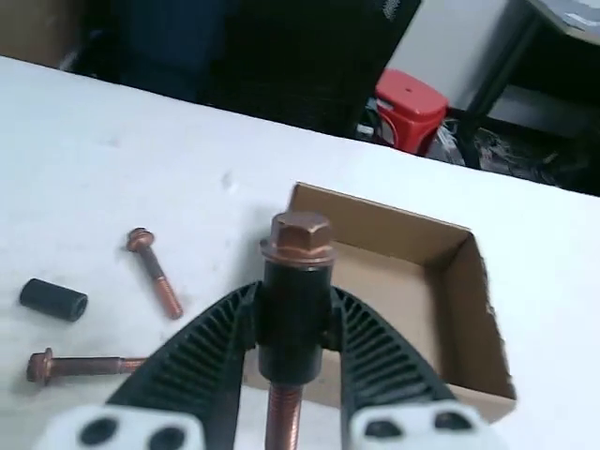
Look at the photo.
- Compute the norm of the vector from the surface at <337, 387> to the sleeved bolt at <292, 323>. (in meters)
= 0.139
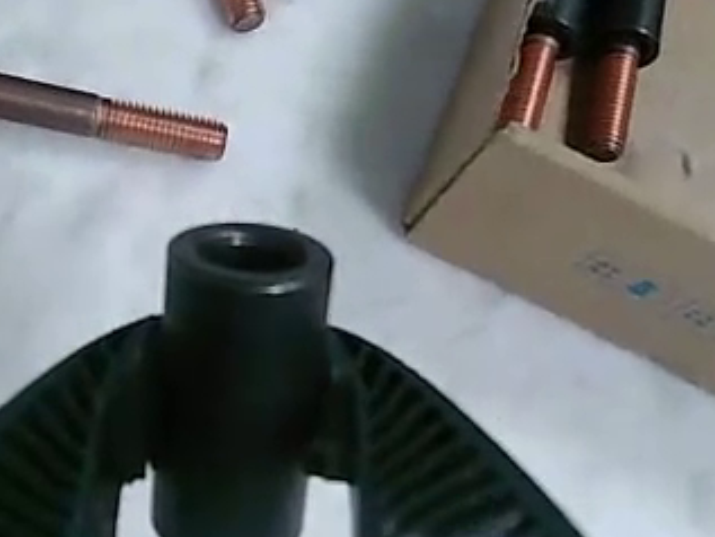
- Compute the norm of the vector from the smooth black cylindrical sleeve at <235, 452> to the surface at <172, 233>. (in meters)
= 0.098
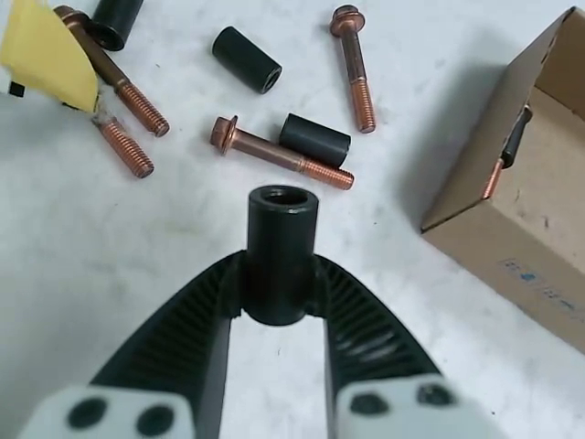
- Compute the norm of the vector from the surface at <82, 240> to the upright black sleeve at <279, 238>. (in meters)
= 0.103
